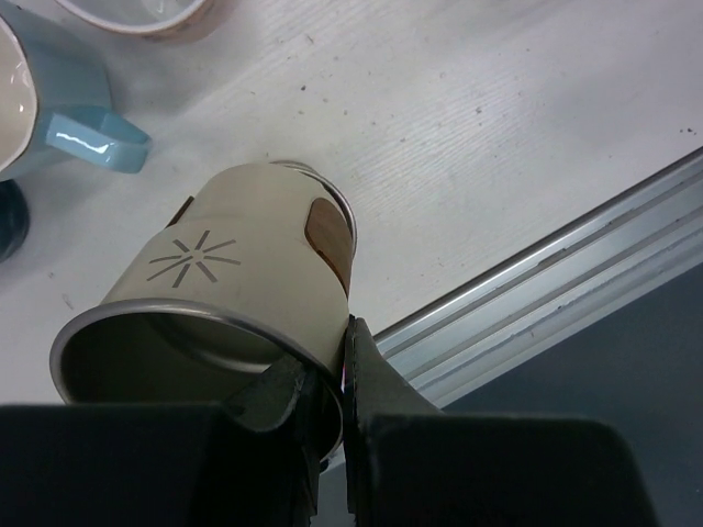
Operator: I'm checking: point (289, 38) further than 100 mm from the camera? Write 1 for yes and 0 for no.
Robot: 1
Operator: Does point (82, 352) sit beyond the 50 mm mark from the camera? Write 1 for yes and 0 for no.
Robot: 1
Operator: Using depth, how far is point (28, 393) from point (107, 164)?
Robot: They're about 250 mm apart.
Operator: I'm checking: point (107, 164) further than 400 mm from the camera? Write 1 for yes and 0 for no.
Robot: 0
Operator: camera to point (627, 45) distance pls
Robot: Somewhere near 301 mm.
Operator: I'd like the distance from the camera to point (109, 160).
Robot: 190 mm or so.
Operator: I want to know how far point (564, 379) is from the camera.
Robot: Somewhere near 393 mm.
